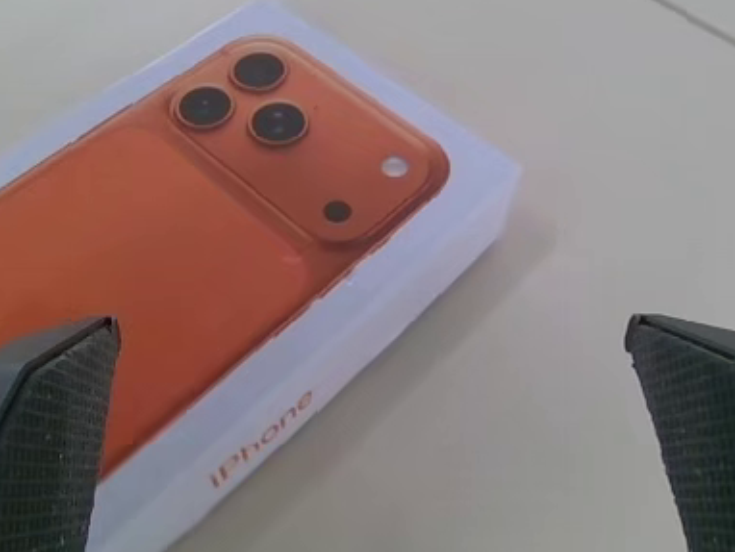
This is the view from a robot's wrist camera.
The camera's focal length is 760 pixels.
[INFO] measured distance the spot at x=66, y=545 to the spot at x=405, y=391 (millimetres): 120
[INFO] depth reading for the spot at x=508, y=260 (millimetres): 215
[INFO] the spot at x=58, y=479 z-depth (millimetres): 76
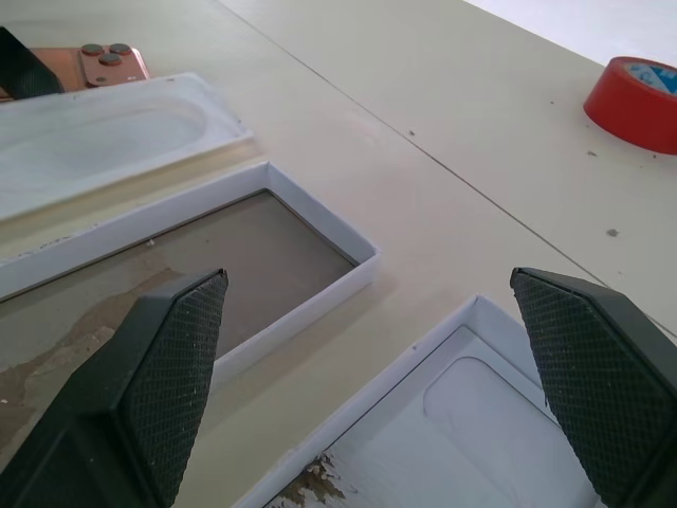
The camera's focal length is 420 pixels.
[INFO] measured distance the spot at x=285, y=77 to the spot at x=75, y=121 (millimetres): 182
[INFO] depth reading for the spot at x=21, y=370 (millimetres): 164
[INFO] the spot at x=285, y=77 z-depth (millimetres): 384
